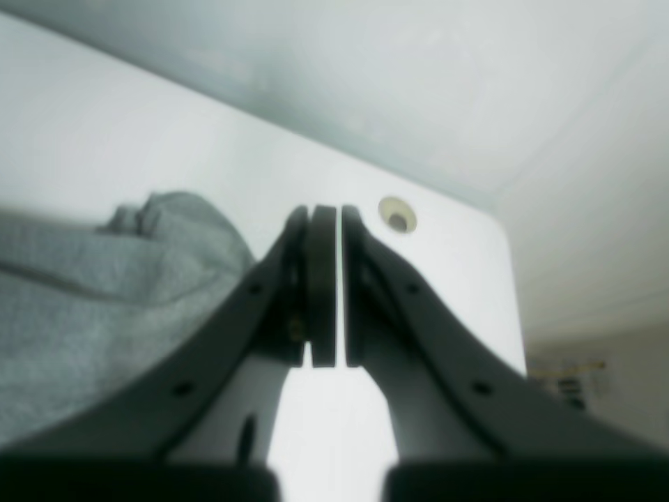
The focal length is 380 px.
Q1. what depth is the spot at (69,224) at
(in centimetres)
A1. roughly 38.0 cm

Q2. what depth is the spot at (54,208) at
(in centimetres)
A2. roughly 38.1 cm

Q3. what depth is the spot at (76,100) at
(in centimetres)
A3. roughly 44.9 cm

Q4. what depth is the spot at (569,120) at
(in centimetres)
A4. roughly 58.6 cm

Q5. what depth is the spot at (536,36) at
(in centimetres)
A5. roughly 48.5 cm

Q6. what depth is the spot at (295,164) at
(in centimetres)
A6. roughly 55.0 cm

